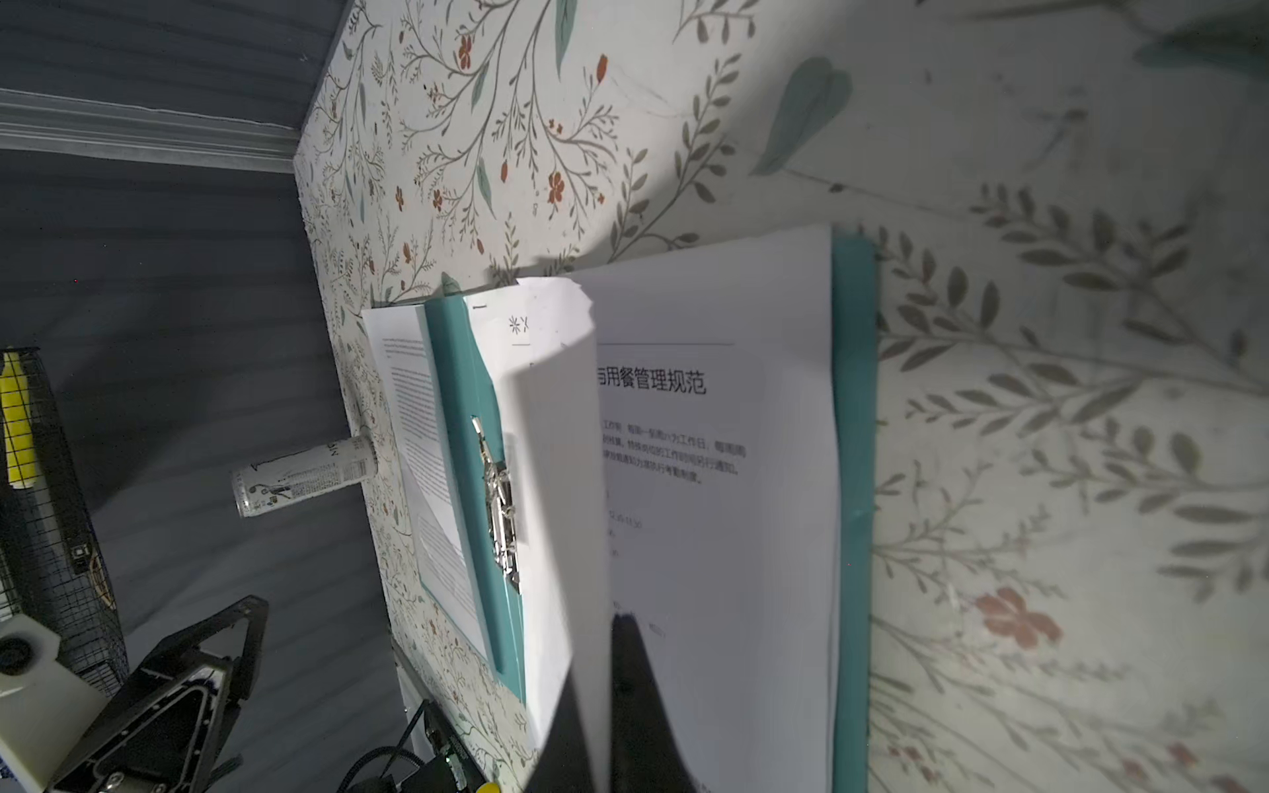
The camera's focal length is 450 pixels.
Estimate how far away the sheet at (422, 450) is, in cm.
40.8
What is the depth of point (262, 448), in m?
0.654
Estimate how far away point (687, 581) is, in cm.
18.9
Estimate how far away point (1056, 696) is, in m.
0.106
